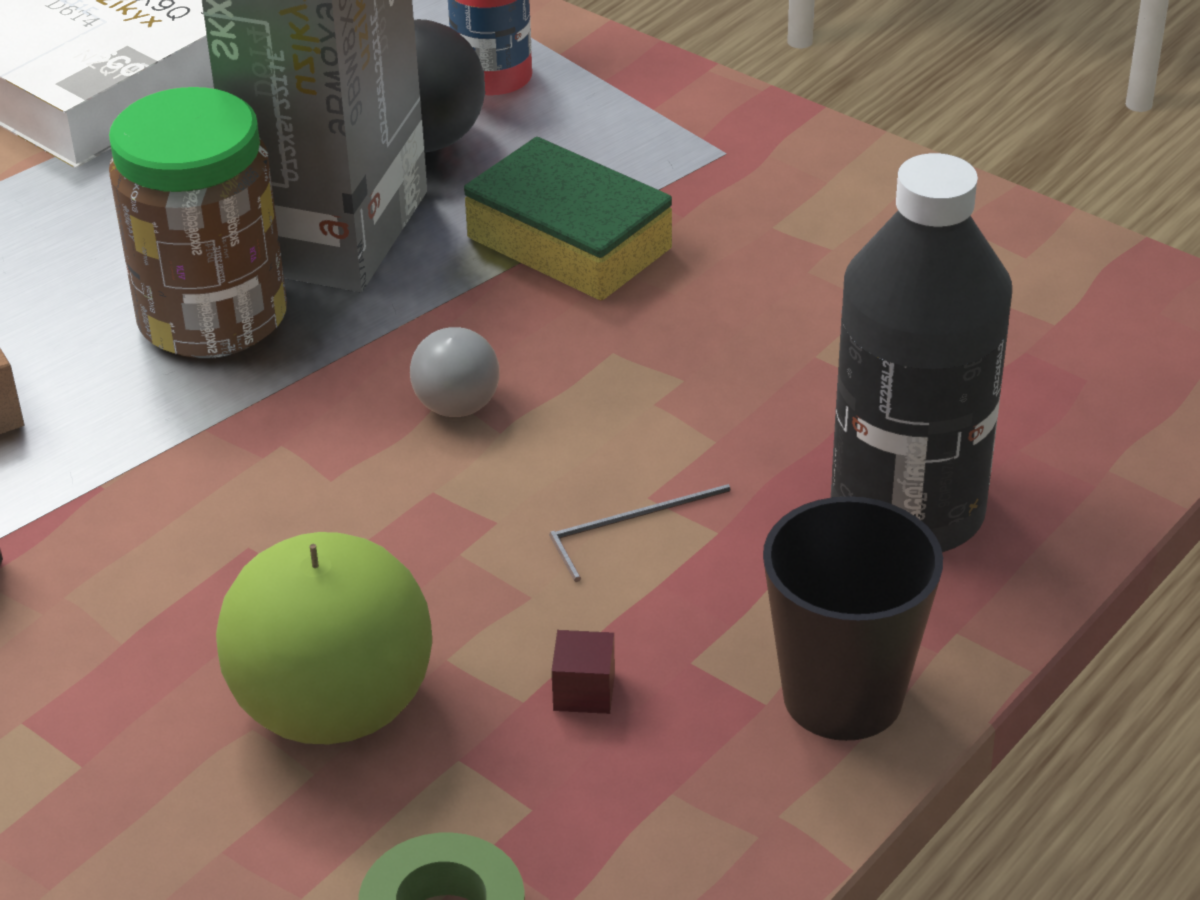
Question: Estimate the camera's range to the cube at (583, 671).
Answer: approximately 0.918 metres

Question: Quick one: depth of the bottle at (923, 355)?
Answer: approximately 0.926 metres

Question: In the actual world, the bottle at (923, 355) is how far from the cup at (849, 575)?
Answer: approximately 0.090 metres

